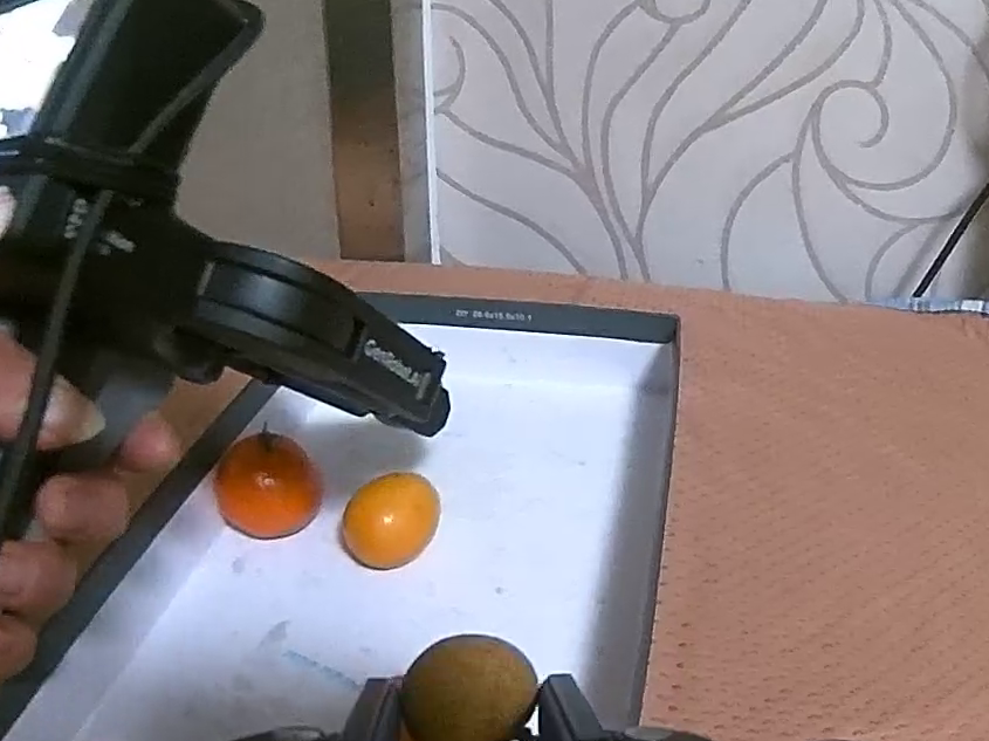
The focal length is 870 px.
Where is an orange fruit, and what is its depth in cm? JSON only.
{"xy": [387, 523], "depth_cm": 30.1}
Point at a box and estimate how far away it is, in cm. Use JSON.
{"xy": [199, 635], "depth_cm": 29.0}
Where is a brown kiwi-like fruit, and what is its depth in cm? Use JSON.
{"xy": [472, 687], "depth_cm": 13.8}
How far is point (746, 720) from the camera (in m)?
0.257
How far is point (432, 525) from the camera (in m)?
0.310
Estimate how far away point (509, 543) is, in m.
0.327
